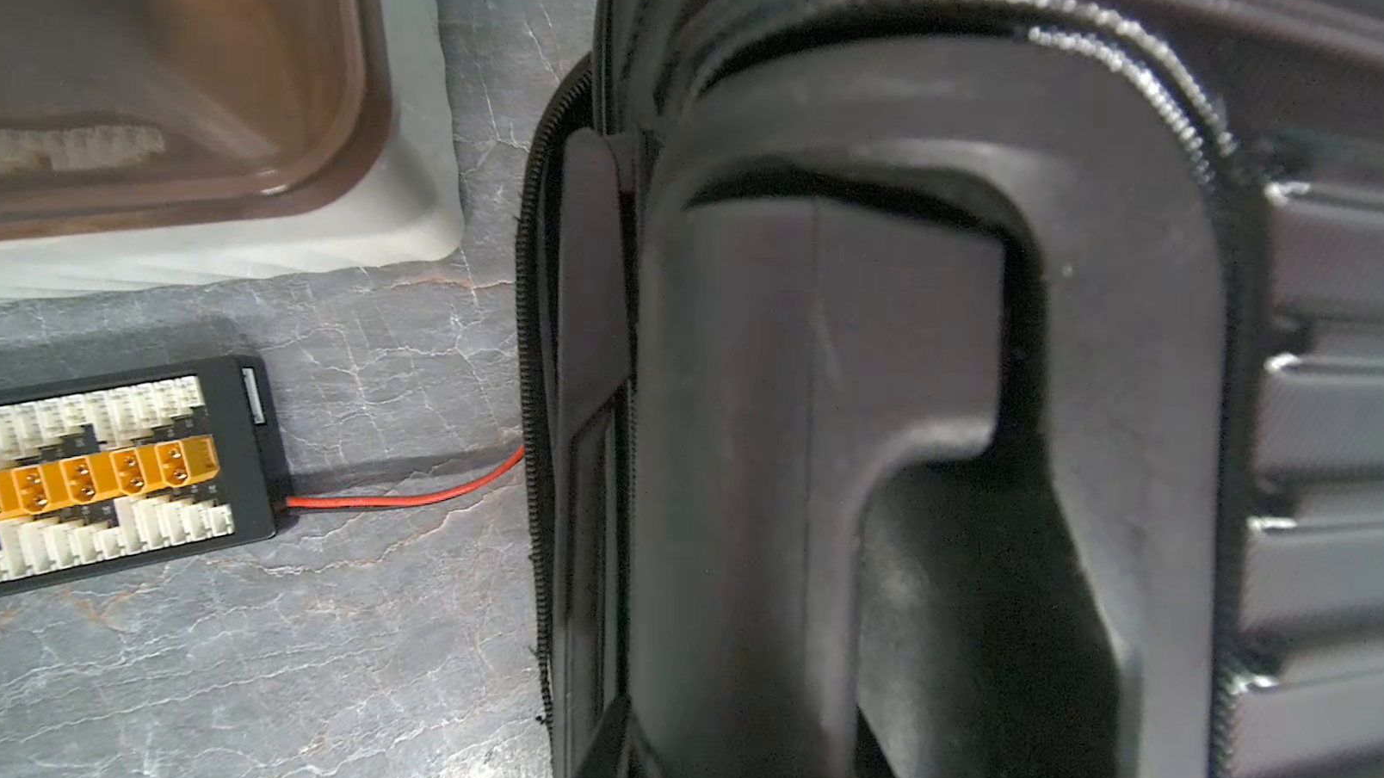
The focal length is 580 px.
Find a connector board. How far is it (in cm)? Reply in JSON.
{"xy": [46, 486], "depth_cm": 19.8}
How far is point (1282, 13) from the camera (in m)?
0.068
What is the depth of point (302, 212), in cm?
11.9
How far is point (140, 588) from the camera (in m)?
0.226
